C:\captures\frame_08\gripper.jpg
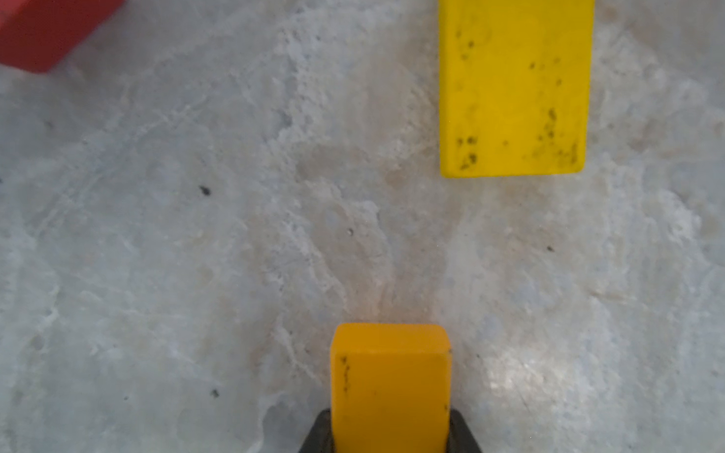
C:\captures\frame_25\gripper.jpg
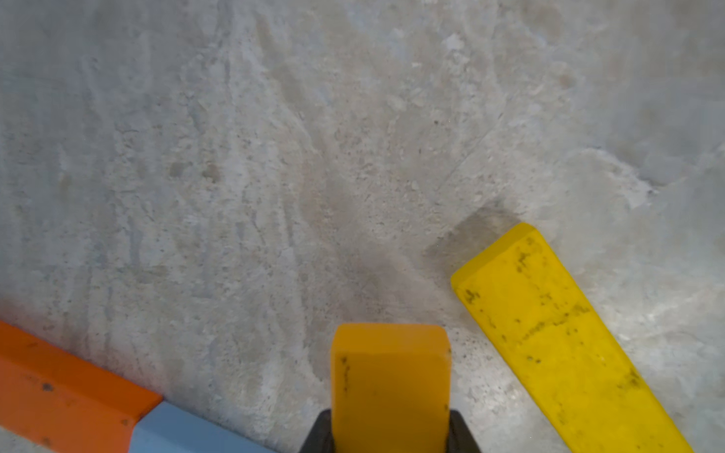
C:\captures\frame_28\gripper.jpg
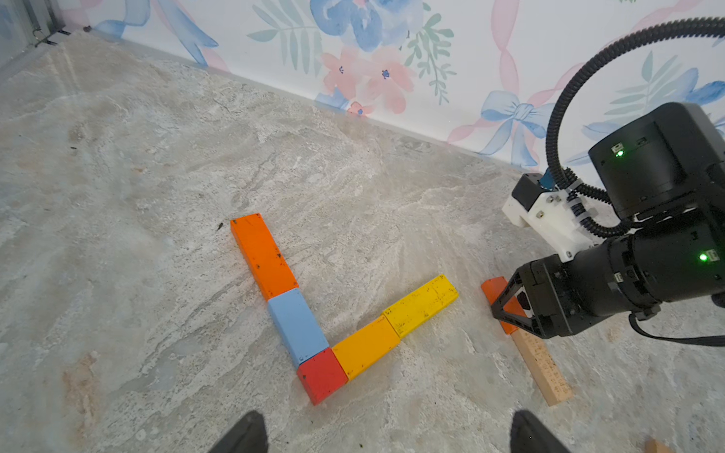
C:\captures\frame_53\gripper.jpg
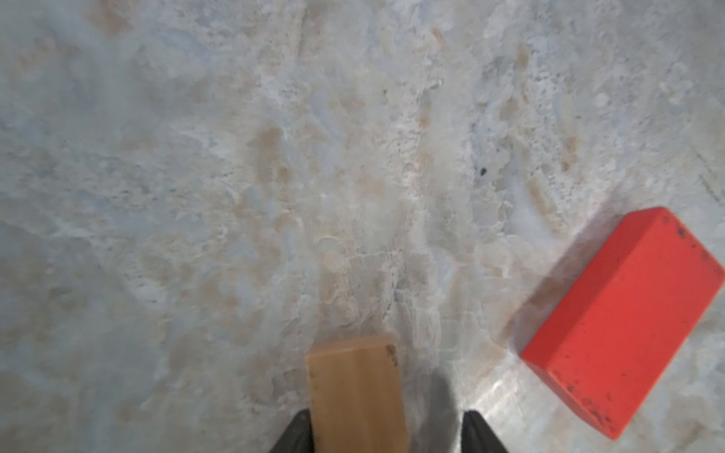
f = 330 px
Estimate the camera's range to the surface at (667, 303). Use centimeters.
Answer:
approximately 9.1 centimeters
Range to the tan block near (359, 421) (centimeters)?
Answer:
approximately 8.6 centimeters
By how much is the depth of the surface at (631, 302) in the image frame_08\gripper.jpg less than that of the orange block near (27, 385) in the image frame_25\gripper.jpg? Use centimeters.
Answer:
4.9 centimeters
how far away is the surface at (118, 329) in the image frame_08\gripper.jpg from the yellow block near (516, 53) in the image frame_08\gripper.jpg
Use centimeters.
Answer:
approximately 12.3 centimeters
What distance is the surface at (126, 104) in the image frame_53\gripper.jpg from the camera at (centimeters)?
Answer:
approximately 10.6 centimeters
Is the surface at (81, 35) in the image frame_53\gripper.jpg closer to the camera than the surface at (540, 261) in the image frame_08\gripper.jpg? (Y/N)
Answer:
N
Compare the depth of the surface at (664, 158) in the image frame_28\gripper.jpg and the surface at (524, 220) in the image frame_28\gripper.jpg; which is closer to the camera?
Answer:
the surface at (664, 158) in the image frame_28\gripper.jpg
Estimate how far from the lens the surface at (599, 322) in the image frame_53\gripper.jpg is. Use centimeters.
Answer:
approximately 9.0 centimeters
